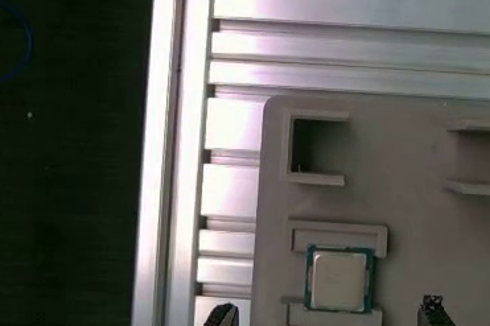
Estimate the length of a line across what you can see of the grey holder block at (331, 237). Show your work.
Physical size ≈ 5.5 cm
Edges: (288, 234), (386, 242)
Size in the image = √((386 - 288)² + (242 - 234)²) = 98 px
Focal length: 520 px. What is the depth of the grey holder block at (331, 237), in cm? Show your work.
Depth = focal length × physical size / size in the image = 520 × 5.5 / 98 = 29.2 cm
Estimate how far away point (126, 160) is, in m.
1.193
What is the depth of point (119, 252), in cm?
118.2
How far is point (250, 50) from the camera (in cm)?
32.0
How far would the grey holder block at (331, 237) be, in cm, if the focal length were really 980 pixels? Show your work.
Depth = focal length × physical size / size in the image = 980 × 5.5 / 98 = 55.0 cm
